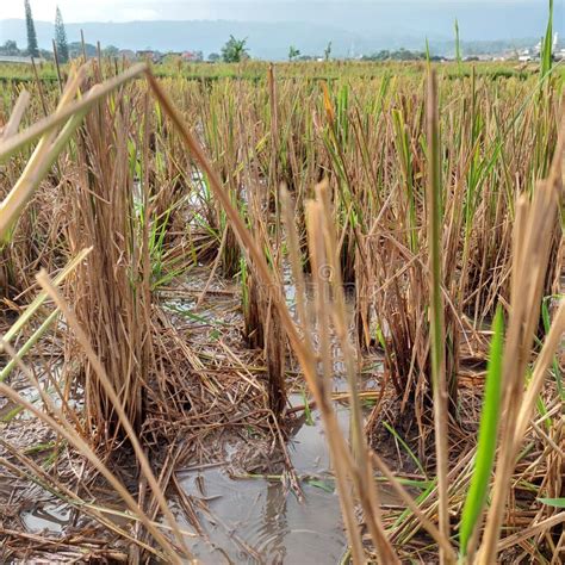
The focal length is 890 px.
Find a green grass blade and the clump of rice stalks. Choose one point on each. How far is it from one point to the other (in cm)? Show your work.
Green grass blade: at (484, 435), depth ≈ 61.1 cm
Clump of rice stalks: at (112, 262), depth ≈ 110.9 cm
Difference across the image ≈ 37.2 cm
Depth difference = 110.9 - 61.1 = 49.8 cm
Straight-line distance = sqrt(difference across the image^2 + depth difference^2) = sqrt(37.2^2 + 49.8^2) = 62.2 cm
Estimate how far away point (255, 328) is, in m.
1.457
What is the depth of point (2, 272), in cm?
162.7
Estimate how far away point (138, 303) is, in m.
1.149
